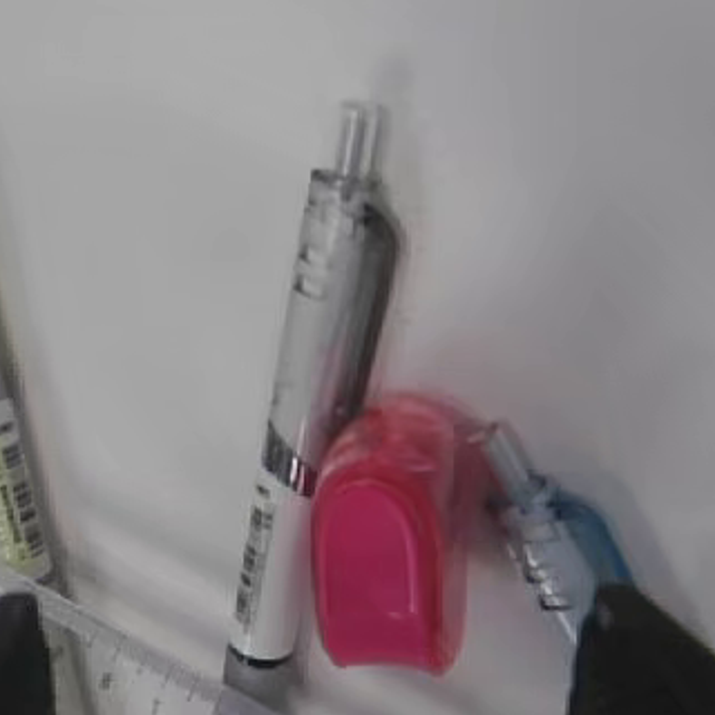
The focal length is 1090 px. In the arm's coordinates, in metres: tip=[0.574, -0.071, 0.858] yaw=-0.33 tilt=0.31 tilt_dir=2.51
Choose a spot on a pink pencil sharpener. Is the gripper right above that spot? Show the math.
Pink pencil sharpener: at (392, 537)
Going straight down, the gripper lands at: (368, 501)
Error right in the image ≈ 0.004 m
Error up in the image ≈ -0.004 m
Image right, in the arm's axes = (cos(yaw), sin(yaw)) = (cos(-0.33), sin(-0.33)) = (0.946, -0.324)
Image up, in the arm's axes = (-sin(yaw), cos(yaw)) = (0.324, 0.946)
Move = error right × image right + error up × image up = 0.004 × (0.946, -0.324) + (-0.004) × (0.324, 0.946) = (0.002, -0.005) m
Target = tip + move = (0.574, -0.071) + (0.002, -0.005) = (0.576, -0.076) m
Length of the move = √(0.002² + (-0.005)²) = 0.005 m
Lined up (within 0.02 m)? 0.005 < 0.02, so yes
